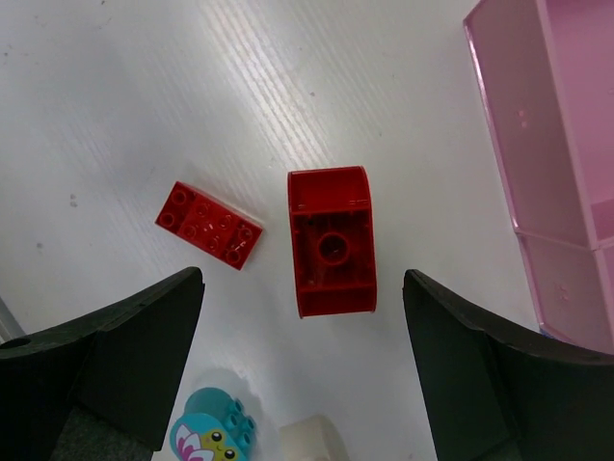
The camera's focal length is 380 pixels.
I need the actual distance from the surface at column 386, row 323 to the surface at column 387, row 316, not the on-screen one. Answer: about 0.2 in
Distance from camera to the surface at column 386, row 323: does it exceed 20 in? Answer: no
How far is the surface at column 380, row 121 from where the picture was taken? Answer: about 9.9 in
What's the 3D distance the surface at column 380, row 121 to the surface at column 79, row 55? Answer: about 8.0 in
